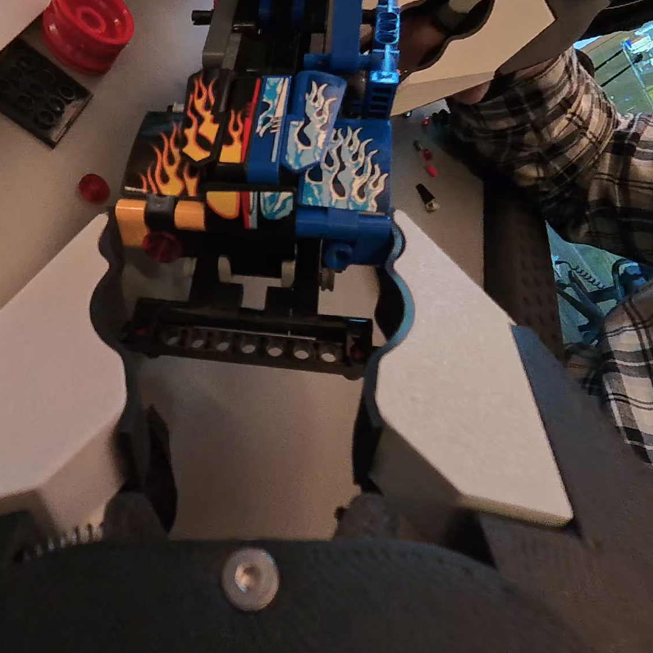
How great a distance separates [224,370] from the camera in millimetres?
180

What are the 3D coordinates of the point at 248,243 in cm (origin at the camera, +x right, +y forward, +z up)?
(-2.3, 12.9, 2.4)

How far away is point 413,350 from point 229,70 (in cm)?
9.2

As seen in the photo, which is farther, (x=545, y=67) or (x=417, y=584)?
(x=545, y=67)

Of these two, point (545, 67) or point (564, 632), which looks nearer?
point (564, 632)

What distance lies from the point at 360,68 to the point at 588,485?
0.12m

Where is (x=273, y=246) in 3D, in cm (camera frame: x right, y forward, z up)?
(-1.6, 13.0, 2.3)

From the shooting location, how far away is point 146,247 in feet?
0.40

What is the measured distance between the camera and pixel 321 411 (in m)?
0.22

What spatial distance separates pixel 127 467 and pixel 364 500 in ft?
0.12

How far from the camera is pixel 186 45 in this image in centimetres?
20.9

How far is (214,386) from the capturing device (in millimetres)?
174

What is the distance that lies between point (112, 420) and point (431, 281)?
7.0cm

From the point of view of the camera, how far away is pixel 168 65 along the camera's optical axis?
19.5 centimetres

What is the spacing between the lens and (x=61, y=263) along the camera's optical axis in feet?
0.31

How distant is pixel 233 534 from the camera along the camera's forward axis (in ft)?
0.55
